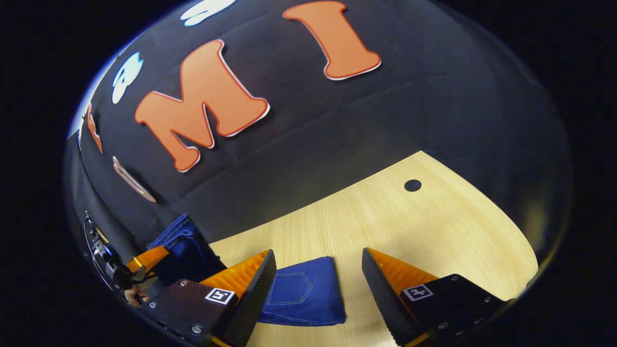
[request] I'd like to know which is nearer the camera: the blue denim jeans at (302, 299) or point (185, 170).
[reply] The blue denim jeans at (302, 299) is closer to the camera.
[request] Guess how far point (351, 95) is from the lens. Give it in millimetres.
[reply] That's 389 mm.
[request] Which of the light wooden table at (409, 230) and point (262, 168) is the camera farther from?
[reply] Point (262, 168).
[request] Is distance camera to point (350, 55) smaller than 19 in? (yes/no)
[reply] yes
